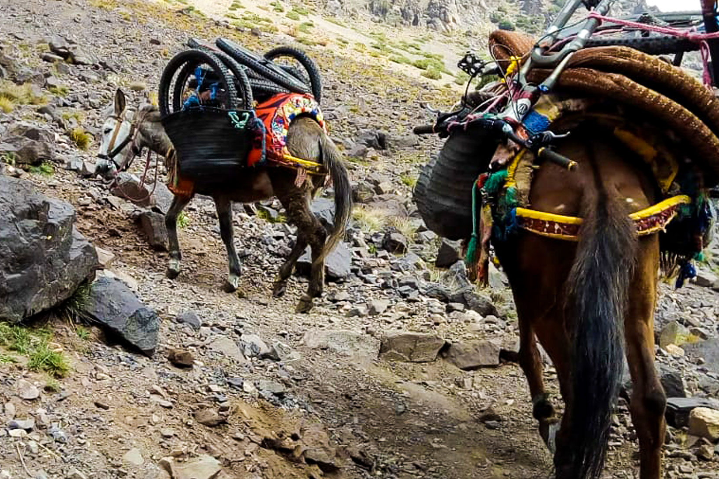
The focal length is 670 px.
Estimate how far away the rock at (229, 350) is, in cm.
489.5
